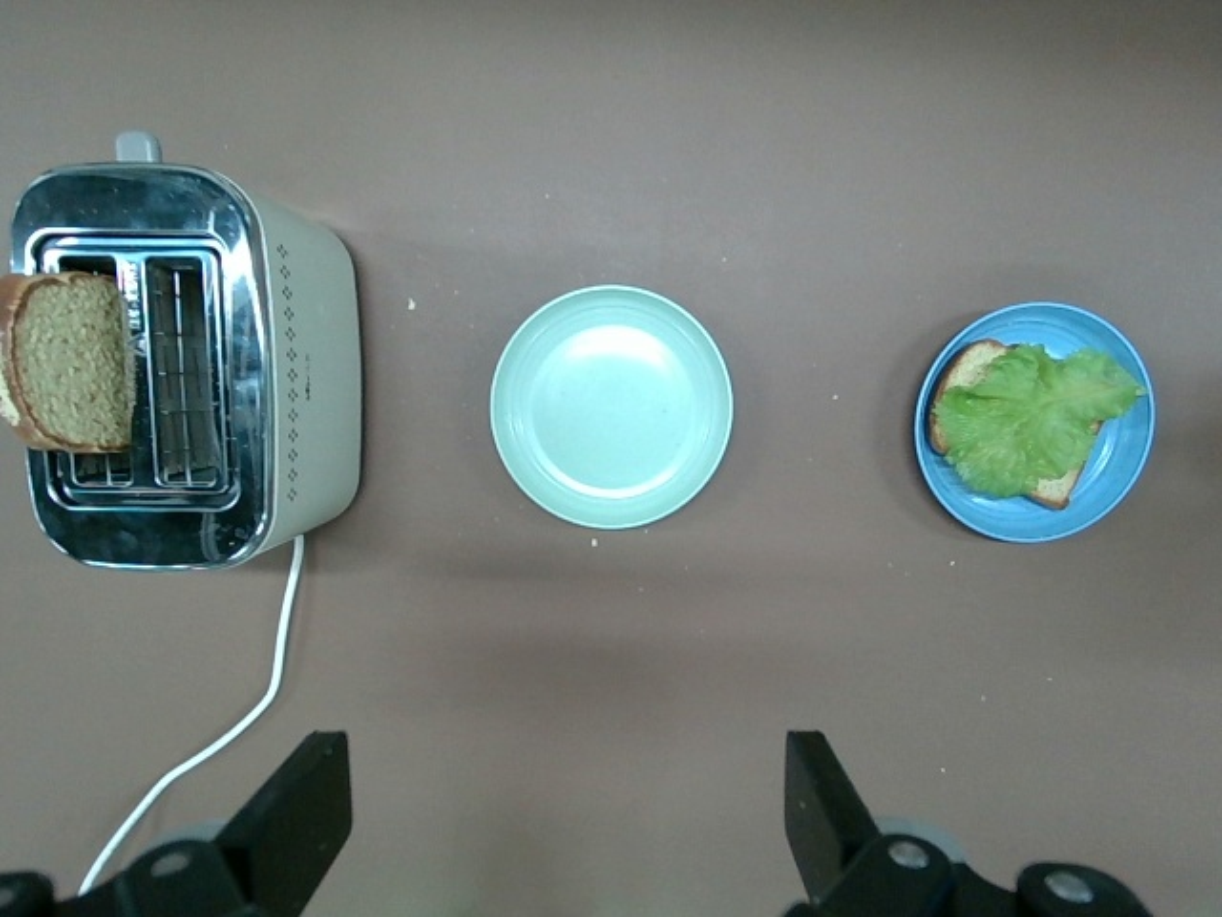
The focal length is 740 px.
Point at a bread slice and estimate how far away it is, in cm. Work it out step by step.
Position in the image: (65, 354)
Edges: (66, 274), (66, 449)
Size in the image = 449 - 274 = 175 px
Physical size ≈ 10.3 cm
Depth = focal length · physical size / size in the image = 740 · 10.3 / 175 = 43.6 cm
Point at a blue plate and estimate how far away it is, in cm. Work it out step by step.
Position in the image: (1066, 329)
Edges: (915, 422), (1154, 422)
Size in the image = 1154 - 915 = 239 px
Physical size ≈ 19.5 cm
Depth = focal length · physical size / size in the image = 740 · 19.5 / 239 = 60.4 cm
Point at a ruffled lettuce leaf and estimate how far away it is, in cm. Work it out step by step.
Position in the image: (1020, 428)
Edges: (954, 466), (1116, 361)
Size in the image = √((1116 - 954)² + (466 - 361)²) = 193 px
Physical size ≈ 15.1 cm
Depth = focal length · physical size / size in the image = 740 · 15.1 / 193 = 57.9 cm
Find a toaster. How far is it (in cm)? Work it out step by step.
Position in the image: (235, 287)
Edges: (175, 165), (205, 567)
Size in the image = √((205 - 175)² + (567 - 165)²) = 403 px
Physical size ≈ 24.5 cm
Depth = focal length · physical size / size in the image = 740 · 24.5 / 403 = 45.0 cm
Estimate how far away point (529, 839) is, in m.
0.678
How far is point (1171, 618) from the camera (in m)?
0.647
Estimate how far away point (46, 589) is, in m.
0.651
